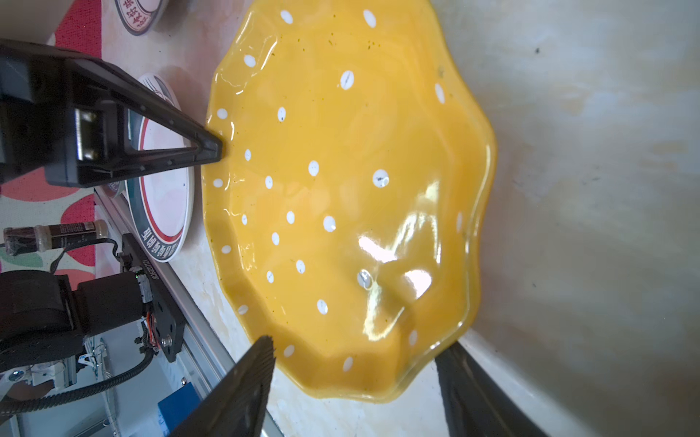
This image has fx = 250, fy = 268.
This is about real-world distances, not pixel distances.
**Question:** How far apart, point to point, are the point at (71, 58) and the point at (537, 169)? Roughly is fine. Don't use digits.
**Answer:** two hundred thirty millimetres

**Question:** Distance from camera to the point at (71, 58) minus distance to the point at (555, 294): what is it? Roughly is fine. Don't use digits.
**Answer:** forty millimetres

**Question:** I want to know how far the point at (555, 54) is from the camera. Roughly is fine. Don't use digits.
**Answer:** eighty-four millimetres

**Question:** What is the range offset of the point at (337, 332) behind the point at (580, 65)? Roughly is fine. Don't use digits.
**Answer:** fifty-two millimetres

